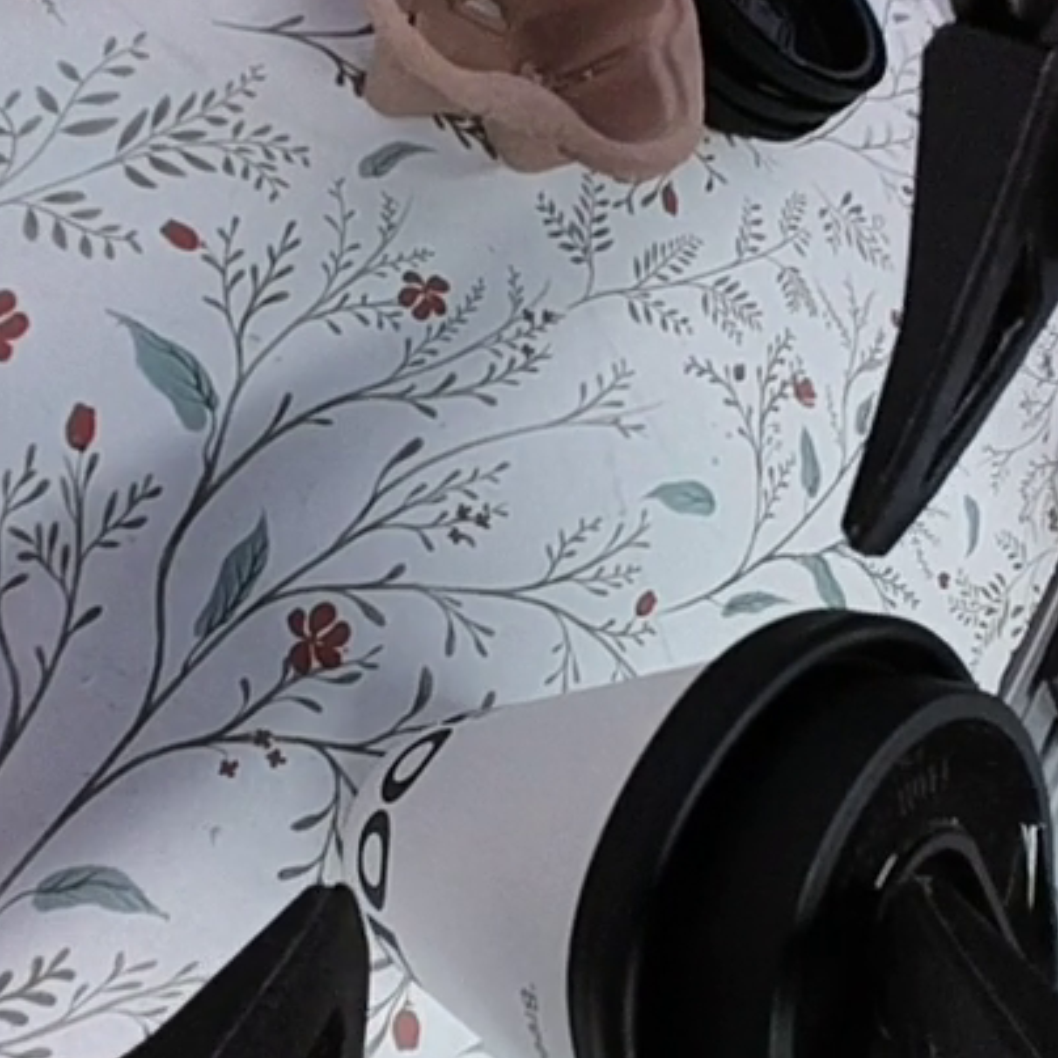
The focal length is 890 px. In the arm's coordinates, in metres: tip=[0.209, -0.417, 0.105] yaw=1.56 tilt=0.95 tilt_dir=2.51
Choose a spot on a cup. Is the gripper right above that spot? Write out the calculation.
Cup: at (598, 868)
Going straight down, the gripper lands at: (626, 933)
Gap right in the picture ≈ -0.006 m
Gap up in the picture ≈ 0.009 m
Picture right, in the arm's axes = (cos(yaw), sin(yaw)) = (cos(1.56), sin(1.56)) = (0.011, 1.000)
Picture up, in the arm's axes = (-sin(yaw), cos(yaw)) = (-1.000, 0.011)
Move = gap right × picture right + gap up × picture up = -0.006 × (0.011, 1.000) + 0.009 × (-1.000, 0.011) = (-0.009, -0.006) m
Goal = tip + move = (0.209, -0.417) + (-0.009, -0.006) = (0.200, -0.423) m
Length of the move = √((-0.009)² + (-0.006)²) = 0.011 m
Lined up (within 0.02 m)? 0.011 < 0.02, so yes
